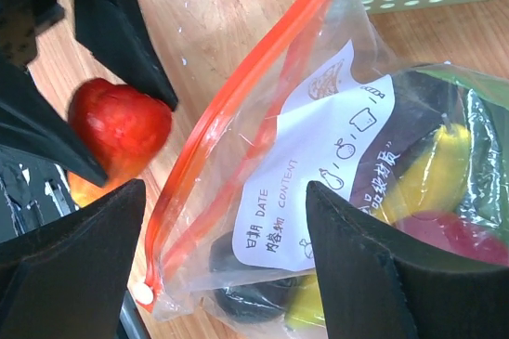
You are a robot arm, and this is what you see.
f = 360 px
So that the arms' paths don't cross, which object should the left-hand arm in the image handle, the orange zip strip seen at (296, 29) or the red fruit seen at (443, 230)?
the orange zip strip
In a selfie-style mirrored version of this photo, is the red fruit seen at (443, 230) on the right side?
no
